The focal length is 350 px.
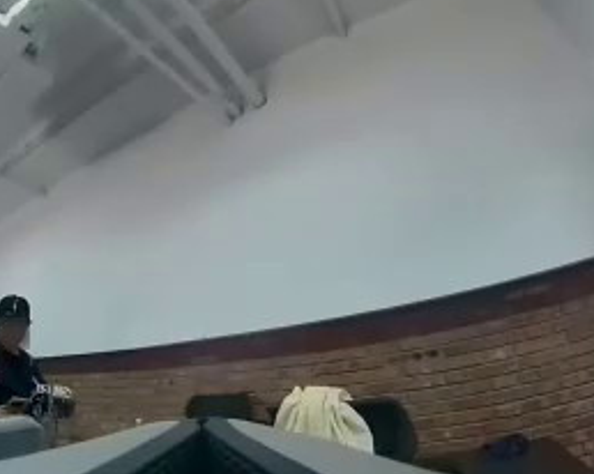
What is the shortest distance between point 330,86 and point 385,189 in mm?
735

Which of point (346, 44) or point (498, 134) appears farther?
point (346, 44)

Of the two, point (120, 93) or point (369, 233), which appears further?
point (120, 93)

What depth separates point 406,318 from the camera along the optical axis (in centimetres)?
161.0

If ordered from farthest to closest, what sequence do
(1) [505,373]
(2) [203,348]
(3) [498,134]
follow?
(2) [203,348] > (3) [498,134] > (1) [505,373]

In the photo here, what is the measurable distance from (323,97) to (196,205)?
0.990 m

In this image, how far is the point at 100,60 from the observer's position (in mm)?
1913

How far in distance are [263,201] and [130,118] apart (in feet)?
4.388

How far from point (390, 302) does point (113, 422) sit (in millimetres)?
1970

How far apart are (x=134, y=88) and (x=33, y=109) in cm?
85.8

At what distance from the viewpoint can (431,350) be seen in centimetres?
153.2

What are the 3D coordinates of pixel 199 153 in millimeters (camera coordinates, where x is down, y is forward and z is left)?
(-565, 2206, 631)

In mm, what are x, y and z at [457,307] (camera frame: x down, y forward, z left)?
(305, 1549, -727)

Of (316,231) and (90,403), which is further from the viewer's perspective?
(90,403)

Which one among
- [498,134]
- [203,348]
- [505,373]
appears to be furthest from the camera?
[203,348]

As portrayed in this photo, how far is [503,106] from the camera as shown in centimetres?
158.9

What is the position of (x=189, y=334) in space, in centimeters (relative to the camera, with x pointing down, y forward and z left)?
(55.6, 184.0, 58.9)

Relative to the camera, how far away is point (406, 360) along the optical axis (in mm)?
1556

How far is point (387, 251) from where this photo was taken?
1.606m

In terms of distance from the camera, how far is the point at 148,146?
2.423 metres

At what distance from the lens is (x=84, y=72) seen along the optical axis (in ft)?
6.385

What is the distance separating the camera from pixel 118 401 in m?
2.022

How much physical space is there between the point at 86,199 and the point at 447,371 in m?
2.810
